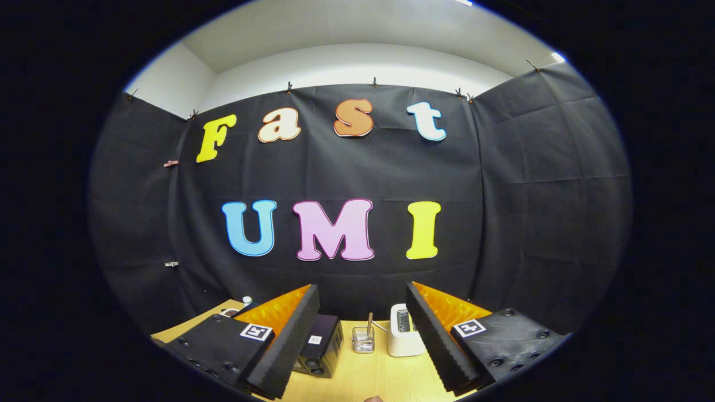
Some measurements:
the spot at (222, 192) camera range: 86.1 centimetres
the spot at (453, 149) camera range: 89.9 centimetres
the spot at (244, 280) camera range: 82.6 centimetres
the spot at (360, 65) camera range: 100.8 centimetres
the spot at (300, 282) camera range: 82.0 centimetres
the spot at (398, 311) camera range: 53.6 centimetres
